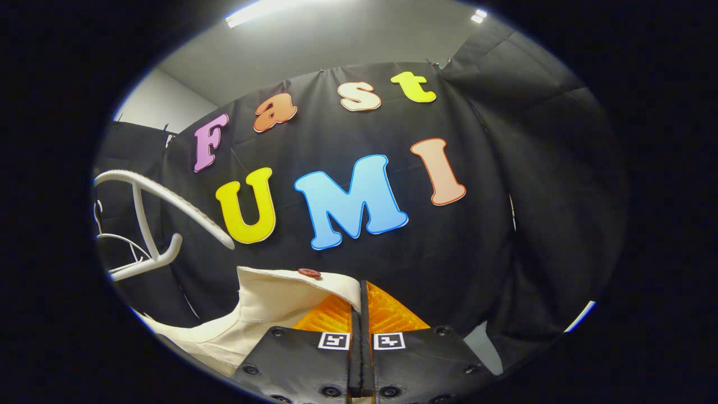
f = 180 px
1. How far off is point 419,190 from whoever took this picture?
A. 125.5 cm
B. 250.2 cm
C. 31.5 cm
D. 62.9 cm
D.
2. How far is point 277,186 from where the picture was taken?
A. 20.4 cm
B. 35.8 cm
C. 62.9 cm
D. 110.6 cm
C.
3. For this image, determine the depth of point 465,101.
A. 64.3 cm
B. 301.9 cm
C. 139.3 cm
A.
4. the depth at point 270,171?
A. 15.6 cm
B. 31.3 cm
C. 63.1 cm
D. 127.0 cm
C.
5. If I drew a straight line from point 277,186 to point 440,98, how long would it be?
A. 44.2 cm
B. 178.0 cm
C. 88.7 cm
C.
6. What depth would a depth sensor at the camera report for point 440,98?
A. 15.2 cm
B. 32.0 cm
C. 143.1 cm
D. 67.7 cm
D.
